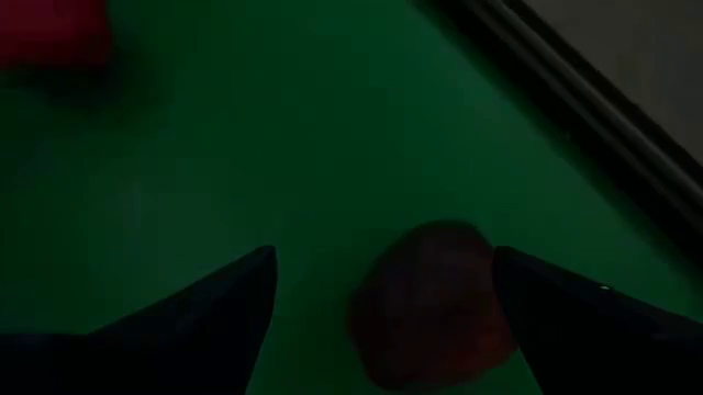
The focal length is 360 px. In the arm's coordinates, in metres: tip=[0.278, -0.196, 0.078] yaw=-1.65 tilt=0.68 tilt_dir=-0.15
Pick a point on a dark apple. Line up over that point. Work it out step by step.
Dark apple: pixel (433, 302)
Going straight down, the gripper lands at: (372, 276)
Offset right in the image ≈ 0.023 m
Offset up in the image ≈ -0.011 m
Image right, in the arm's axes = (cos(yaw), sin(yaw)) = (cos(-1.65), sin(-1.65)) = (-0.079, -0.997)
Image up, in the arm's axes = (-sin(yaw), cos(yaw)) = (0.997, -0.079)
Move = offset right × image right + offset up × image up = 0.023 × (-0.079, -0.997) + (-0.011) × (0.997, -0.079) = (-0.013, -0.022) m
Target = tip + move = (0.278, -0.196) + (-0.013, -0.022) = (0.265, -0.218) m
Length of the move = √((-0.013)² + (-0.022)²) = 0.026 m
Already lined up (within 0.02 m)? 0.026 ≥ 0.02, so no
